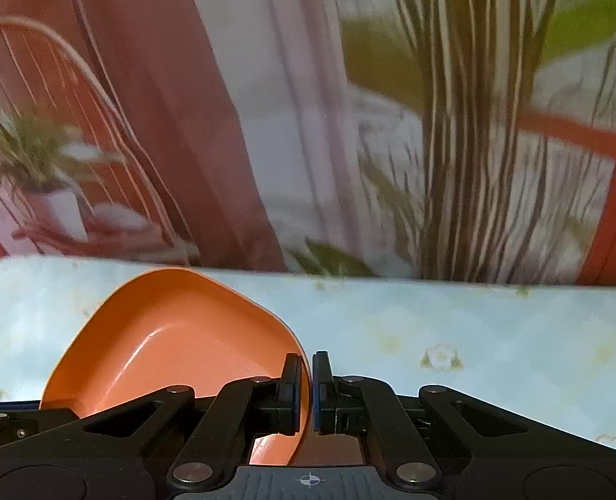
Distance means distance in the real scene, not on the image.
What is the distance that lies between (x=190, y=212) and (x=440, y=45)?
0.30 m

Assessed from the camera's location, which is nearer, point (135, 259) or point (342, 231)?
point (342, 231)

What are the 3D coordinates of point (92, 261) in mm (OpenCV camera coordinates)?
(-263, 10, 409)

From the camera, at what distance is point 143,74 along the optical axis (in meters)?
0.27

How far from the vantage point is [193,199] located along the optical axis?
0.38 meters

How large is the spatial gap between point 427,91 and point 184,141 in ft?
0.70

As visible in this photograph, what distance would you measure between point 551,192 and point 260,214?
26.1 cm

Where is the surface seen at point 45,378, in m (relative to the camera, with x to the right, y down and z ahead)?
(-0.247, 0.117, 0.278)

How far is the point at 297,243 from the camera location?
1.241ft

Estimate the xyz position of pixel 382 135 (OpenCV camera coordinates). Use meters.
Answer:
(0.054, -0.084, 0.262)

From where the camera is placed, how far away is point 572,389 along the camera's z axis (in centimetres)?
19.0

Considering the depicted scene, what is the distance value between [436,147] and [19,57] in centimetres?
42.1

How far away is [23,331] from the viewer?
0.33 meters

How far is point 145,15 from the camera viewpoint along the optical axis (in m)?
0.23

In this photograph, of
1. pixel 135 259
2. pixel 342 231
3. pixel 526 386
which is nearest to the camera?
pixel 526 386

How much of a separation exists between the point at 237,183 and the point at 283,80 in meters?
0.12

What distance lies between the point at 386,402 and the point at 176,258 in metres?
0.42

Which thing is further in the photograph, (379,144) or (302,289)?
(302,289)

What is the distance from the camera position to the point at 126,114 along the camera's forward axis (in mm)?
311

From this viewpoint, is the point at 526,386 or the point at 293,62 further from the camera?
the point at 293,62

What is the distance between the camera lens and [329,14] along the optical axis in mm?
208

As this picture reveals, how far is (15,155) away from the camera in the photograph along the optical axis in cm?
39.8

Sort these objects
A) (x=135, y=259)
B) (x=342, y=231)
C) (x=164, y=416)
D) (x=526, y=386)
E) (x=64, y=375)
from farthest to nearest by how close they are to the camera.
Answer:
(x=135, y=259), (x=342, y=231), (x=526, y=386), (x=64, y=375), (x=164, y=416)
